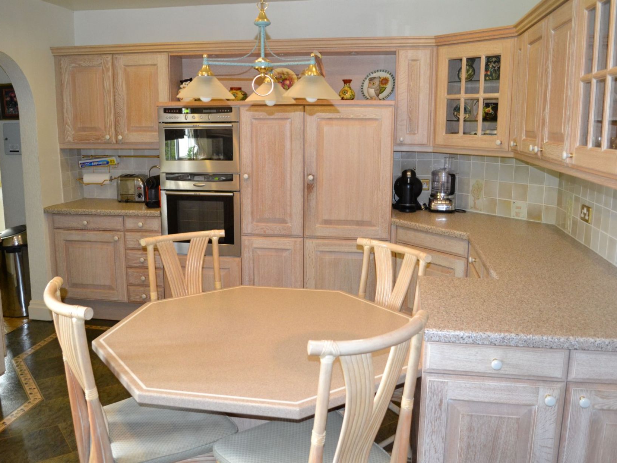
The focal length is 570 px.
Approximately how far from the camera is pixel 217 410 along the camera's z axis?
153cm

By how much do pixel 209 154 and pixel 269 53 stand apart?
0.93 meters

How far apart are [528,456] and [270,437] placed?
0.81 m

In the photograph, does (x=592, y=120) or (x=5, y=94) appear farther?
(x=5, y=94)

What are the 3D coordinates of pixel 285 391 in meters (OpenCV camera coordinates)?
(-0.07, 0.45, 1.59)

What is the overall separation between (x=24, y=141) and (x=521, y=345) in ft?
12.2

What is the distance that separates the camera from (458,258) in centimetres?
337

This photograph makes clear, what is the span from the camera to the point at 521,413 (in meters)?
1.76

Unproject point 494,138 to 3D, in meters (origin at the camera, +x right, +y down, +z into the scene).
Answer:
(1.15, -0.57, 3.52)

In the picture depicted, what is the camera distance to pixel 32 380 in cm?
330

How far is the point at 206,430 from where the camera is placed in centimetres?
187

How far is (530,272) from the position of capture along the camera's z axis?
94.0 inches

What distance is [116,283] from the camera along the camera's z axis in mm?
4176

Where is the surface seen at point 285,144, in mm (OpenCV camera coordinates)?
(-157, -585, 3802)

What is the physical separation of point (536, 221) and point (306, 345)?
2.32 meters

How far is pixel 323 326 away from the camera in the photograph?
2131 mm

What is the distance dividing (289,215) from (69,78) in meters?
2.00

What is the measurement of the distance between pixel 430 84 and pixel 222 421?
8.92ft

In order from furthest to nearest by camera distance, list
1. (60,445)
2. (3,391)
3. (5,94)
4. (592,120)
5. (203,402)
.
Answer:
(5,94), (3,391), (60,445), (592,120), (203,402)

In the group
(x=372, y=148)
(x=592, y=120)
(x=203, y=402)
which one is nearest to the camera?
(x=203, y=402)

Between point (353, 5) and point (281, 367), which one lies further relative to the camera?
point (353, 5)

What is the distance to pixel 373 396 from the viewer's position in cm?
145

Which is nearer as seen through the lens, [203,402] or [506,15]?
[203,402]
